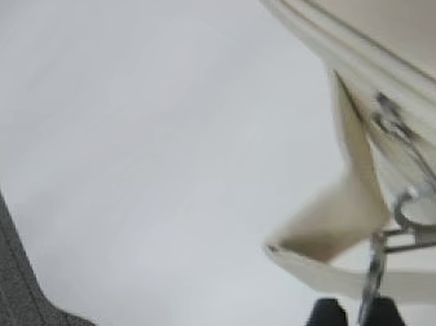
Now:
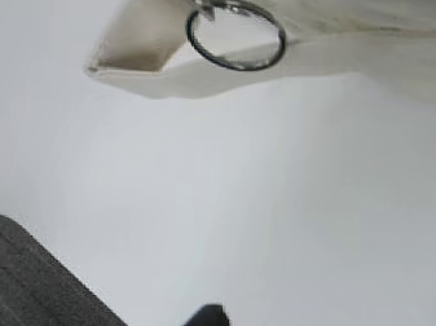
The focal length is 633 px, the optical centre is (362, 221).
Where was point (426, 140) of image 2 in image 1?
out of view
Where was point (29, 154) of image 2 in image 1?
[134, 256]
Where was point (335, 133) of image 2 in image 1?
out of view
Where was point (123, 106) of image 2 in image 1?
[251, 238]
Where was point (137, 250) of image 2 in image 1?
out of view
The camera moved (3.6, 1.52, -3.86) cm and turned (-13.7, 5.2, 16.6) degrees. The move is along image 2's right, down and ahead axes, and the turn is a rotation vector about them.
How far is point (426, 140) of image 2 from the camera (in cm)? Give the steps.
In image 1: out of view, so can't triangulate
Estimated depth ≈ 23.7 cm
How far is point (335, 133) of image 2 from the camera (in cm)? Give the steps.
In image 1: out of view, so can't triangulate
Estimated depth ≈ 25.2 cm
